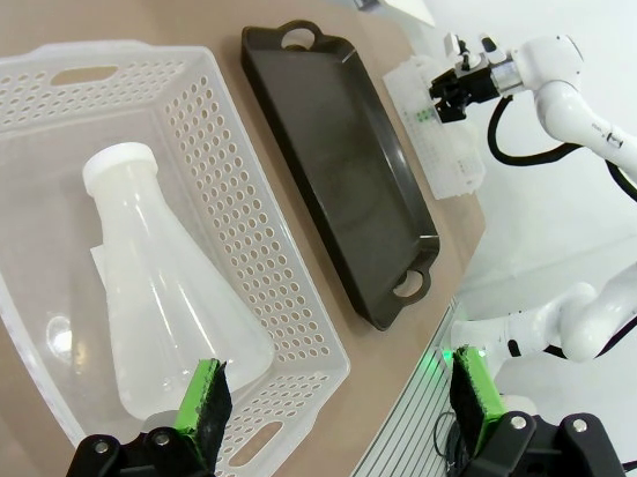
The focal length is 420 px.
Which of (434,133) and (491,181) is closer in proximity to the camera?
(434,133)

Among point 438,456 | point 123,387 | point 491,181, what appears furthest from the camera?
point 491,181

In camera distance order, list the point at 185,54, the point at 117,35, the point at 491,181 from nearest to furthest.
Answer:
the point at 185,54 < the point at 117,35 < the point at 491,181

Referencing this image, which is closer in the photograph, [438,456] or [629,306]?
[629,306]

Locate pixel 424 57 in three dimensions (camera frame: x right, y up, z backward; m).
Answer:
(0.237, 0.407, -0.858)

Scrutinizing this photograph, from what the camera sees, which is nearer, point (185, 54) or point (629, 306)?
point (185, 54)

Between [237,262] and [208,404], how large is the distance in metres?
0.240

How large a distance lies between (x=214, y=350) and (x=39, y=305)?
0.395 feet

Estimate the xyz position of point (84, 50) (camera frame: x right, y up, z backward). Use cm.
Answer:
(-14.3, 11.5, -21.0)

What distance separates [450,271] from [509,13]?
129.0cm

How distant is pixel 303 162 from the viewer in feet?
1.480

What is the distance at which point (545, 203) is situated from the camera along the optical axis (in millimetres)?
1595

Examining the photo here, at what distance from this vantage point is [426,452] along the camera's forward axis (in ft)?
2.679

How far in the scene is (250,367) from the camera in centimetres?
24.4

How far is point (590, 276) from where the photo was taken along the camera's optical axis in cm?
156.9

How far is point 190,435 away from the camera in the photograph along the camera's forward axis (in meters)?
0.092

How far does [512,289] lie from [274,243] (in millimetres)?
1736

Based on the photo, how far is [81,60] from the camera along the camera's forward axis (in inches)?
8.36

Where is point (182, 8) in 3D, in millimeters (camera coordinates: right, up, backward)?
(-149, 250, -391)

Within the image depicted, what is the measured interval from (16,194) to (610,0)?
189.4cm

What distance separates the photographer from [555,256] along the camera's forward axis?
1.634 metres

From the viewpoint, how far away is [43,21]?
0.846 feet

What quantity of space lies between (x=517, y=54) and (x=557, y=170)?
107.5cm
